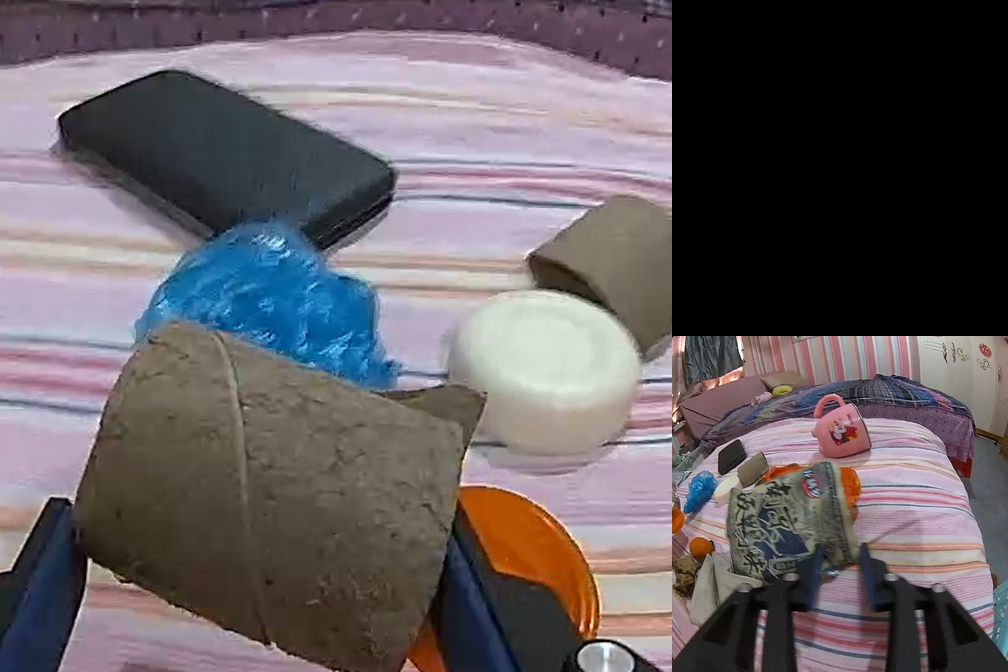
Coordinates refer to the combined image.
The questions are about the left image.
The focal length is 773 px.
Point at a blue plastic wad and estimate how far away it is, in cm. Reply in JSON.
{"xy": [261, 305], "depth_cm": 19.8}
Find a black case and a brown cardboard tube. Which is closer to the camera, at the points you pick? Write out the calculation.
Black case: at (222, 162), depth ≈ 31.8 cm
Brown cardboard tube: at (248, 455), depth ≈ 10.7 cm
Depths: 10.7 < 31.8
Answer: brown cardboard tube
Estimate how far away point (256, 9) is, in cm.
79.4
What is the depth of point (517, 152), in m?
0.335
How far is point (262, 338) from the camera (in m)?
0.192
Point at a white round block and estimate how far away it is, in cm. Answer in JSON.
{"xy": [547, 368], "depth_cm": 21.1}
